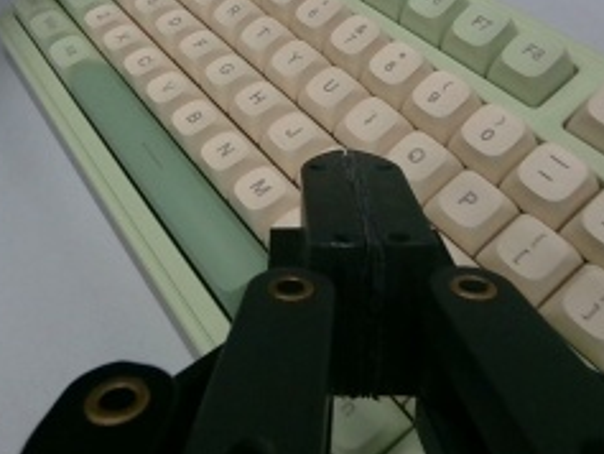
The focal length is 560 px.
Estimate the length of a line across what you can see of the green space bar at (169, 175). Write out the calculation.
Physical size ≈ 1.8 cm
Edges: (143, 195), (190, 160)
Apparent size = √((190 − 143)² + (195 − 160)²) = 59 px
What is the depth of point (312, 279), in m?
0.073
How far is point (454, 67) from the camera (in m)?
0.171
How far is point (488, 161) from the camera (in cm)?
14.6
